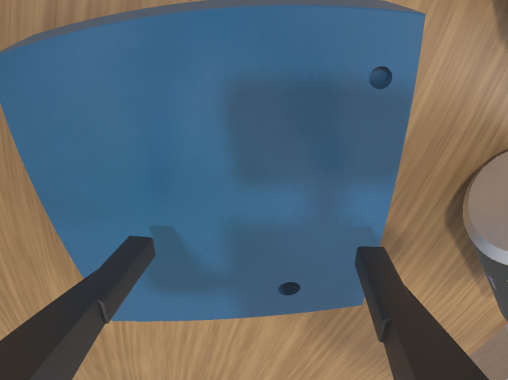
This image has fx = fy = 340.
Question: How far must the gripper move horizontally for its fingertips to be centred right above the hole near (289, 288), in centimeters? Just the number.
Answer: 5

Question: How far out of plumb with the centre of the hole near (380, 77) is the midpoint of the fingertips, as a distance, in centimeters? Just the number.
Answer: 6

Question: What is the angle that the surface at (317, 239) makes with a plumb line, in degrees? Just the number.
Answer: 90

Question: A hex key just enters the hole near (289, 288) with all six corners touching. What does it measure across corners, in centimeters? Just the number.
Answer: 1

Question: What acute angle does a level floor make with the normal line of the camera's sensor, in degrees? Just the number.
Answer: 53

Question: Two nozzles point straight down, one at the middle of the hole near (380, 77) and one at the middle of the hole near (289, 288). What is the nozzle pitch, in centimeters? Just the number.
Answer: 10

